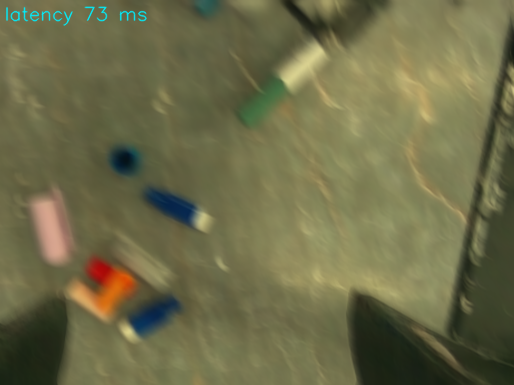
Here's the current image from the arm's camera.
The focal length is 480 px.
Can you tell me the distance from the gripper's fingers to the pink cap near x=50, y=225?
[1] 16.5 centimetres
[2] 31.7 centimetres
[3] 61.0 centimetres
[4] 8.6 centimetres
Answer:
[1]
